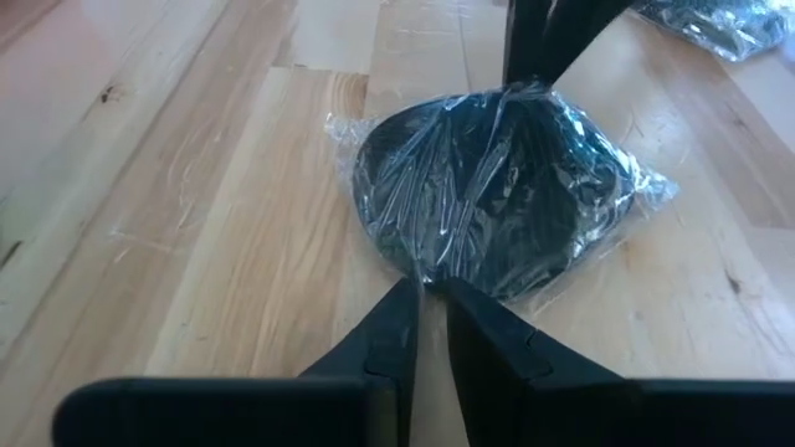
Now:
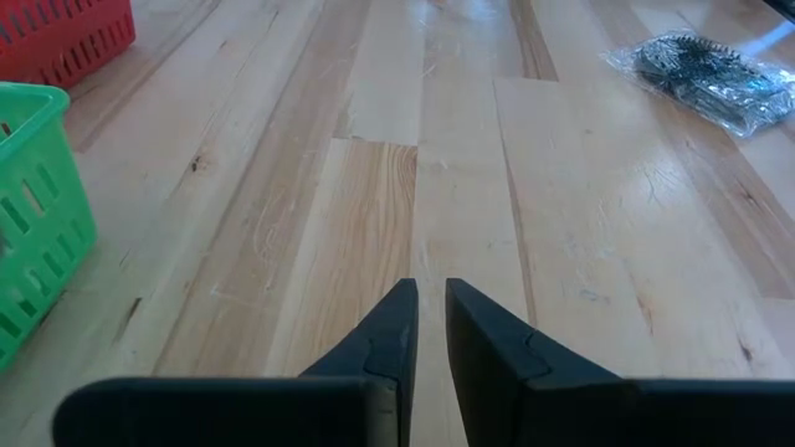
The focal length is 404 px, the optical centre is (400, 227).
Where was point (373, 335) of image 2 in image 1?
on the gripper
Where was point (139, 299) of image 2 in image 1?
[20, 243]
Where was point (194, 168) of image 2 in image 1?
[104, 99]
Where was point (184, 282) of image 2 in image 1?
[79, 222]
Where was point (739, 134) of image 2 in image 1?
[731, 59]
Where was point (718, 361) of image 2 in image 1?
[703, 296]
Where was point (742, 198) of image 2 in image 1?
[733, 125]
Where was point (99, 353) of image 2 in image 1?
out of view
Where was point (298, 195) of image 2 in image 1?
[226, 126]
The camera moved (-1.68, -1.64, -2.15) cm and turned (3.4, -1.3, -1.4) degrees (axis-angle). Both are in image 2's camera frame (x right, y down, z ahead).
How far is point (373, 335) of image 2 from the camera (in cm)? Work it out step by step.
Match in image 1: it moves with the camera, so can't triangulate
Depth ≈ 7.1 cm
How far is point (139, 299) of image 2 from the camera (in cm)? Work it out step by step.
Match in image 1: (20, 243)
Lens distortion: small
Without the rotation = (20, 243) rotated by (-3.4, 1.3, 1.4) degrees = (35, 257)
Parallax in x = 35 − 139 = -104 px
Pixels from centre = 35 − 400 = -365 px
Depth = (focal length × move right − pixels from centre × move ahead) ÷ parallax = (404 × (-1.68) − (-365) × (-2.15)) ÷ (-104) = (-678.72 − 784.75) ÷ (-104) = -1463.47 ÷ (-104) = 14.1 cm
